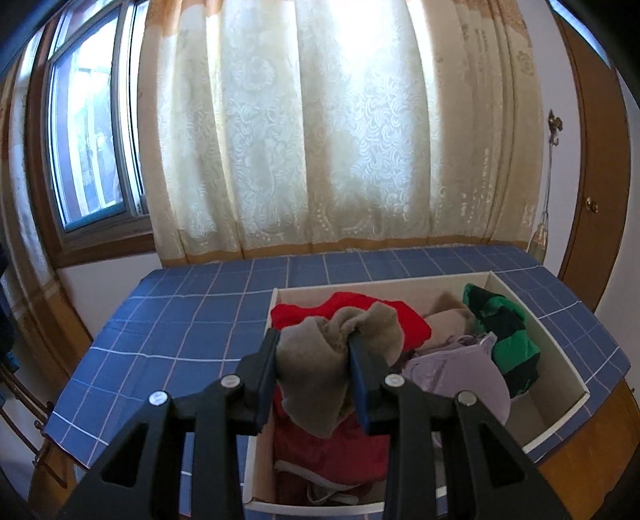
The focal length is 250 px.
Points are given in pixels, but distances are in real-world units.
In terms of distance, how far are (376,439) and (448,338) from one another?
0.155 meters

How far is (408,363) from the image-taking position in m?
0.208

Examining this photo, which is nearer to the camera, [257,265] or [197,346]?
[197,346]

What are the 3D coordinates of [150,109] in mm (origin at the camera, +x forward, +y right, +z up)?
(387, -387, 390)

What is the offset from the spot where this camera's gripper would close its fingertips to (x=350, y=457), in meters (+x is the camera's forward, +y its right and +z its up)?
(0.036, 0.033, -0.124)

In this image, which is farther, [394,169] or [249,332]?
[394,169]

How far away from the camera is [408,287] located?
34.6cm

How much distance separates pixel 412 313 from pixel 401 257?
0.338 metres

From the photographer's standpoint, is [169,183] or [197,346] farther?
[169,183]

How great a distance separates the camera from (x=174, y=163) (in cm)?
47.7

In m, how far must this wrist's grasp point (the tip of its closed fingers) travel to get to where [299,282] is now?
0.388

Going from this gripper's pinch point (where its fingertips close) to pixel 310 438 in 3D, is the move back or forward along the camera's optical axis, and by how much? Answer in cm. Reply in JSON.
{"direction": "forward", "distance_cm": 5.5}

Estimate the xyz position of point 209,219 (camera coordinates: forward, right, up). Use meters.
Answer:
(0.563, -0.259, 0.135)

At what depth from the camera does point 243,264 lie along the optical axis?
23.92 inches

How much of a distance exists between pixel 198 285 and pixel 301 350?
0.512 metres

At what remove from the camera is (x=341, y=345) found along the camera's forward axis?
109mm

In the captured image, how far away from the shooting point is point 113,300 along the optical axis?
74.6cm

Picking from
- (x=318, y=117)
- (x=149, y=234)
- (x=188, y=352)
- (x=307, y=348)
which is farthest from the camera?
(x=149, y=234)

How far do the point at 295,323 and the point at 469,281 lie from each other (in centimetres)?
29.0

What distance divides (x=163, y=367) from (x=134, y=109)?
2.648 feet

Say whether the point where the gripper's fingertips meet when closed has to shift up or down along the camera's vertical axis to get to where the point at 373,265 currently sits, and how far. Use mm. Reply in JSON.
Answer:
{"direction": "up", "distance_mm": 52}

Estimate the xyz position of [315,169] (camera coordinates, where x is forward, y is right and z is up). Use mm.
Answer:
(502, 6, 226)

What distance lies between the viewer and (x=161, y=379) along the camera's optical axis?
0.301m

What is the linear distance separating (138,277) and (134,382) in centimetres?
53.0

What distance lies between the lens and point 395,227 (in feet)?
1.911

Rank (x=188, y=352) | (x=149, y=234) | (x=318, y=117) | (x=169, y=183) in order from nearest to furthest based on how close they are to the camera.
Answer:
(x=188, y=352) < (x=318, y=117) < (x=169, y=183) < (x=149, y=234)

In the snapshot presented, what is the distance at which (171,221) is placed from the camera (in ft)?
1.843
